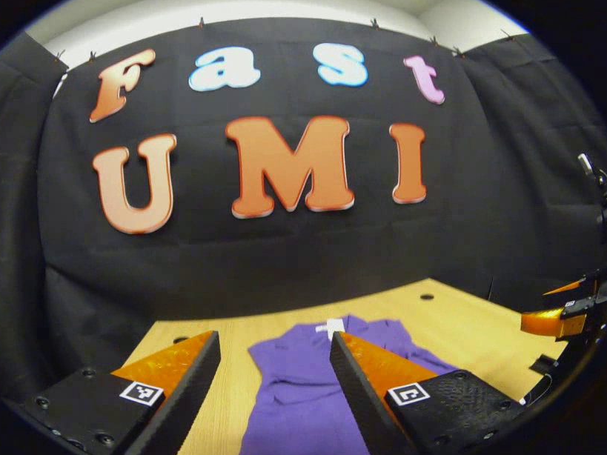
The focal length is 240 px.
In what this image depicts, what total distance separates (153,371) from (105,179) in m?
0.83

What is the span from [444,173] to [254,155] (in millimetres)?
726

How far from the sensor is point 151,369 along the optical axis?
72mm

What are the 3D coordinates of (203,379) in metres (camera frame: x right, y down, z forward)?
(-0.047, 0.087, 0.088)

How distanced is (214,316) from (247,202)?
49.9 centimetres

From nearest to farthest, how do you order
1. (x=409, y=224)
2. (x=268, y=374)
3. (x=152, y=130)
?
(x=268, y=374), (x=152, y=130), (x=409, y=224)

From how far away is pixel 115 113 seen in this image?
55.5cm

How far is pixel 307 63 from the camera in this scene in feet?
2.12

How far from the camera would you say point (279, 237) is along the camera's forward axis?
73.8 centimetres

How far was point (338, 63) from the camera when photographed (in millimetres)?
663

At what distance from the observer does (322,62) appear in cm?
65.4

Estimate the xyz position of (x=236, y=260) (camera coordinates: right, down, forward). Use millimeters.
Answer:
(-215, 121, 732)

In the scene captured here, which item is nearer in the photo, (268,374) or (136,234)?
(268,374)

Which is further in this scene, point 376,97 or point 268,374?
point 376,97

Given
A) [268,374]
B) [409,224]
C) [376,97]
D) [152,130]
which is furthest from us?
[409,224]

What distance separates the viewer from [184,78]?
58.9 centimetres

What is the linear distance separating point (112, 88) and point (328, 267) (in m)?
1.16

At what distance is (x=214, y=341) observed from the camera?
0.392 feet

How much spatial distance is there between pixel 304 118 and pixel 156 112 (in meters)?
0.49

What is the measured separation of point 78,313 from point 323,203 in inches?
41.46

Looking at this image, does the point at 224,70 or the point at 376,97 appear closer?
the point at 224,70

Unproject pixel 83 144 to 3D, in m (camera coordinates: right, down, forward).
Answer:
(-0.797, -0.363, 0.538)

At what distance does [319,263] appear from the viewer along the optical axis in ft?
2.61
